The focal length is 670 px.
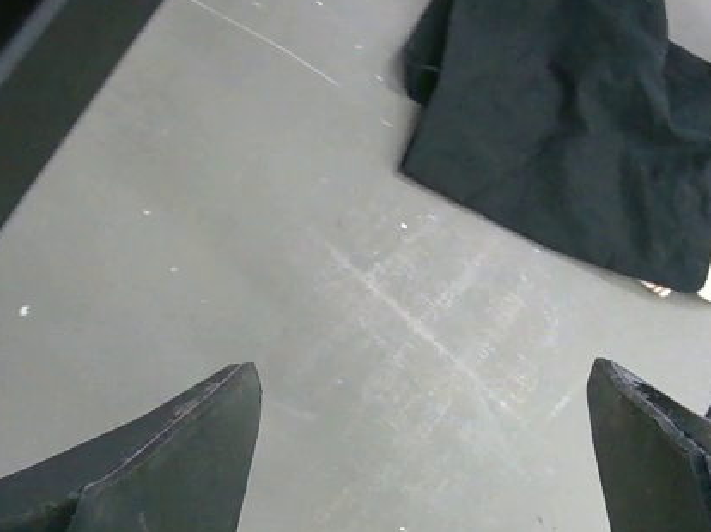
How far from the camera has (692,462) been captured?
86 millimetres

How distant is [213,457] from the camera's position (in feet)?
0.392

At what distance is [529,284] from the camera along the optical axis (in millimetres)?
339

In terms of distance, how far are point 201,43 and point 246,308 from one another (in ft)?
0.422

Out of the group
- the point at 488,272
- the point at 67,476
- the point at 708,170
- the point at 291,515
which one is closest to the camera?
the point at 67,476

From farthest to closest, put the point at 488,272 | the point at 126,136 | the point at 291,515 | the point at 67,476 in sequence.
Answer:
the point at 488,272 > the point at 126,136 > the point at 291,515 > the point at 67,476

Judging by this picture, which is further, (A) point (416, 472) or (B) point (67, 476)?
(A) point (416, 472)

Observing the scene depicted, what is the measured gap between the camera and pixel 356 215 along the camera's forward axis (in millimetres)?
326

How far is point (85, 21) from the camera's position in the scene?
26.3 cm

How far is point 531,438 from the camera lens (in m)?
0.320

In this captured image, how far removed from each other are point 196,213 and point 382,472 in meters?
0.144

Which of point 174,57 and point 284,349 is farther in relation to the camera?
point 174,57

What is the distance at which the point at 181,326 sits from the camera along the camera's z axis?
0.296 m

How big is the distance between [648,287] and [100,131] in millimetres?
286

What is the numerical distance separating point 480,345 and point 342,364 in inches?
2.73

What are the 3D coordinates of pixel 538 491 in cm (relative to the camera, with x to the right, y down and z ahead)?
(8.9, 11.0, 31.4)

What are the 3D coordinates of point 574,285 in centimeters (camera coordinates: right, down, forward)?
(11.6, 1.0, 34.5)

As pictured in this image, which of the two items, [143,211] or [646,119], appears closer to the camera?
[143,211]

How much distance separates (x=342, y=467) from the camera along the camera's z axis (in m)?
0.297

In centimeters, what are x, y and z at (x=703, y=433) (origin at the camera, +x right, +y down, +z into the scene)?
(5.2, 2.5, 9.5)

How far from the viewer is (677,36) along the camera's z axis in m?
0.402

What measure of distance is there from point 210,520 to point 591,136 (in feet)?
1.023

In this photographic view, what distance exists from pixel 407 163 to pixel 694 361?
0.191 meters
